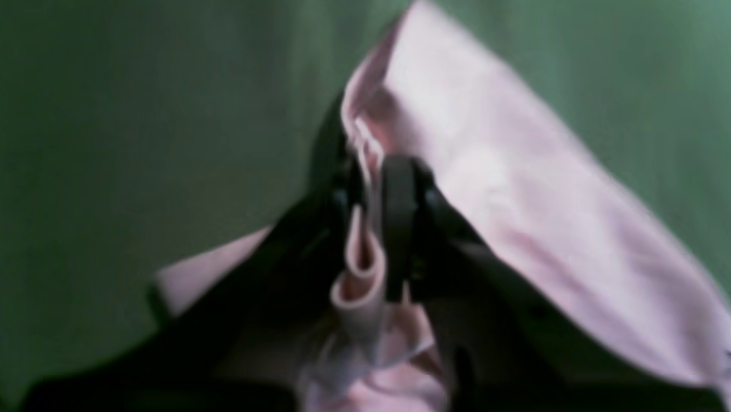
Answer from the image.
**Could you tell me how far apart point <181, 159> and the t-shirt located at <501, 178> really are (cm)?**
About 12.5 cm.

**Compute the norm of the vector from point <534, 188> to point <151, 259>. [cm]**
About 15.2 cm.

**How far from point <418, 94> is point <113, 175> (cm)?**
About 11.5 cm.

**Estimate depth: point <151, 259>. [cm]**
About 12.6 cm.

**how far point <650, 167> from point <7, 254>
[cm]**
About 27.0 cm.

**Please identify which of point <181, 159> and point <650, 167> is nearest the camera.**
Point <181, 159>.

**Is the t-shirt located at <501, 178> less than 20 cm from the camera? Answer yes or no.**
Yes.

